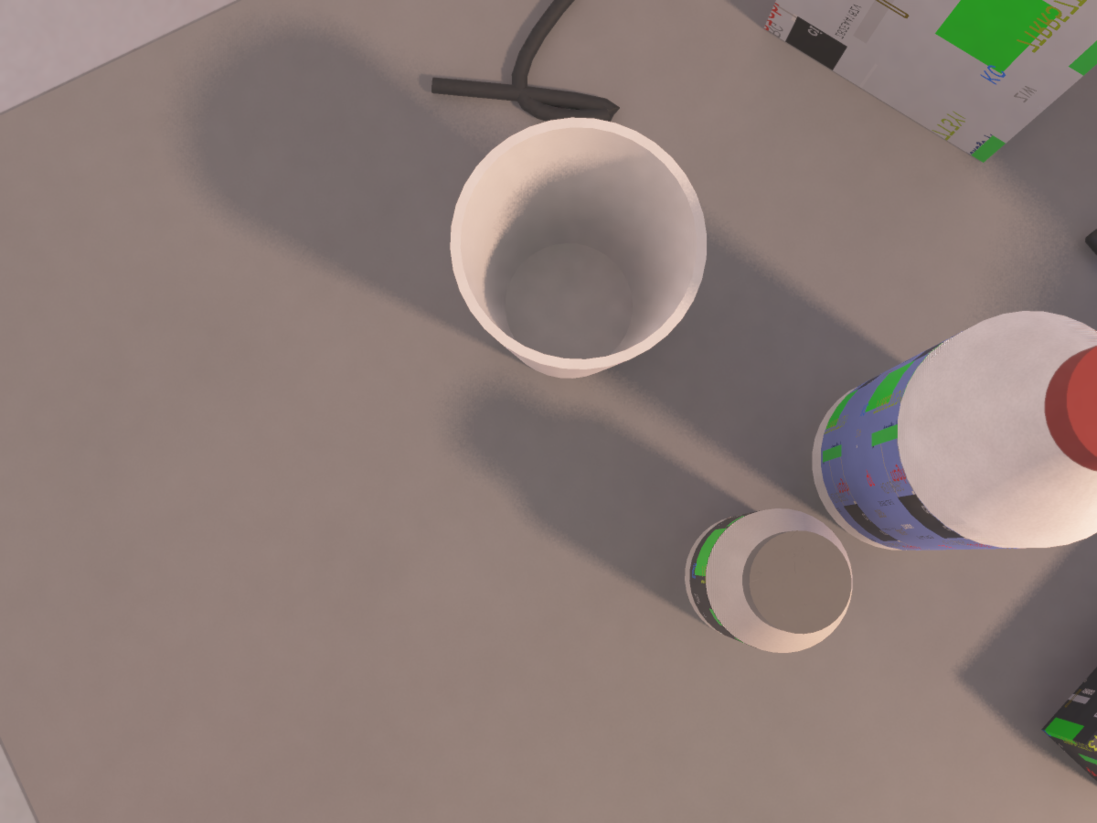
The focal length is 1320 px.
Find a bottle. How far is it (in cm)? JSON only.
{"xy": [770, 579], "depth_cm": 38.6}
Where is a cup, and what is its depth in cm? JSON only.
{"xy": [578, 245], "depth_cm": 49.1}
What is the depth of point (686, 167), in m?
0.499
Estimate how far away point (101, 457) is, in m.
0.484
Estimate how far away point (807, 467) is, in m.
0.488
